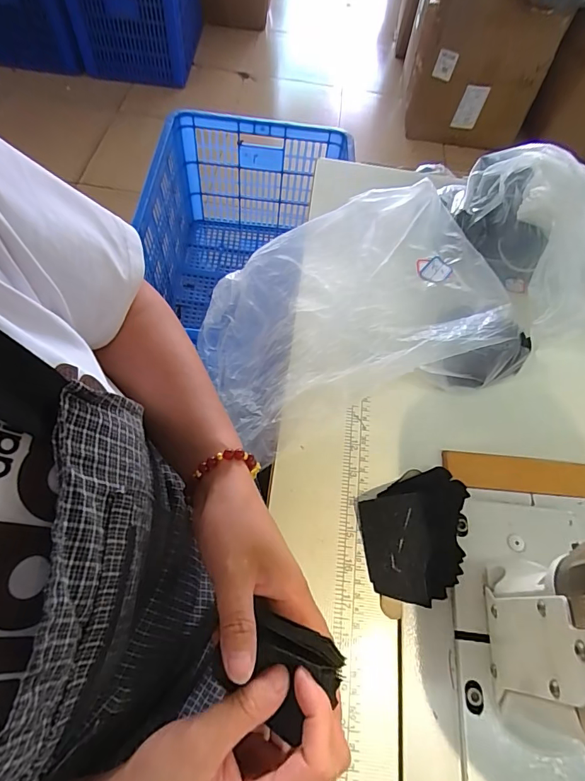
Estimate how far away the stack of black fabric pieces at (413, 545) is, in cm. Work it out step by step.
Edges: (430, 469), (429, 607)
True size ≈ 11.0 cm
Size in the image = √((430 - 429)² + (607 - 469)²) = 138 px
Focal length ≈ 420 px
Distance = focal length × true size / size in the image = 420 × 11.0 / 138 = 33.5 cm
